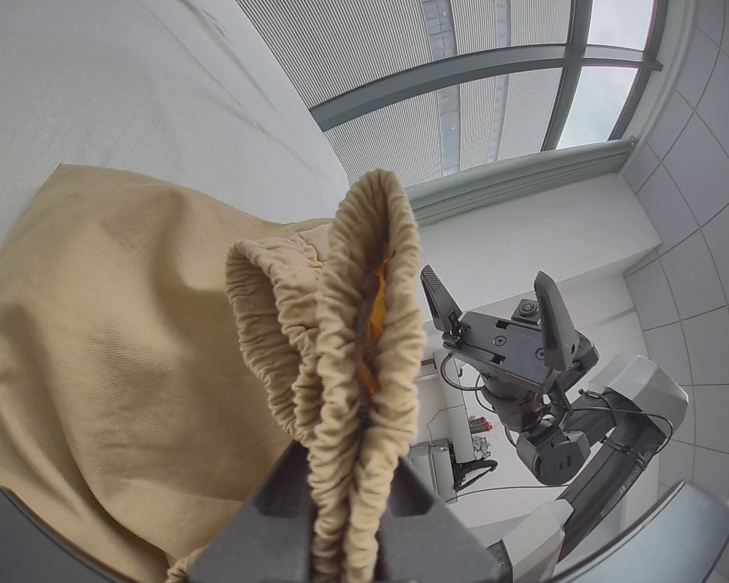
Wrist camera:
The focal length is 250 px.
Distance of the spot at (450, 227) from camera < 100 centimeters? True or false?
false
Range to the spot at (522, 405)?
21.3 centimeters
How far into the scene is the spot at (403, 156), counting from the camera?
142.6 centimeters
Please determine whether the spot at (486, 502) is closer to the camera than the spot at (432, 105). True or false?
false
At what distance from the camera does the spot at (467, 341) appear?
22.5 centimeters
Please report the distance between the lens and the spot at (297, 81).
94.1 centimeters
